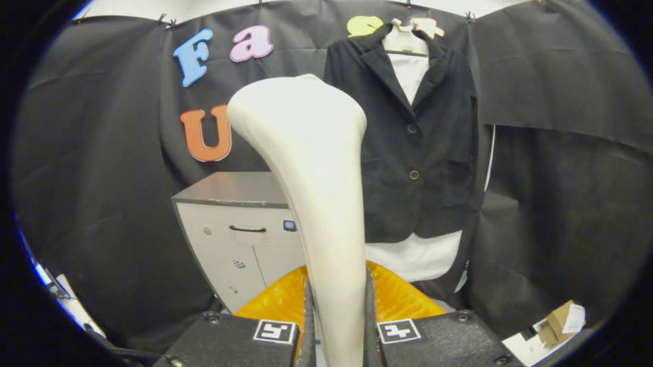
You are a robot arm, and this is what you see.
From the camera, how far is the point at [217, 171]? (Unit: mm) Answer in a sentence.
I'd estimate 981 mm.
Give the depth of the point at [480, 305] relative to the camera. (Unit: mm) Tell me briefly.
836 mm, roughly.
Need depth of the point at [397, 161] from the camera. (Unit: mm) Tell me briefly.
Approximately 481 mm.
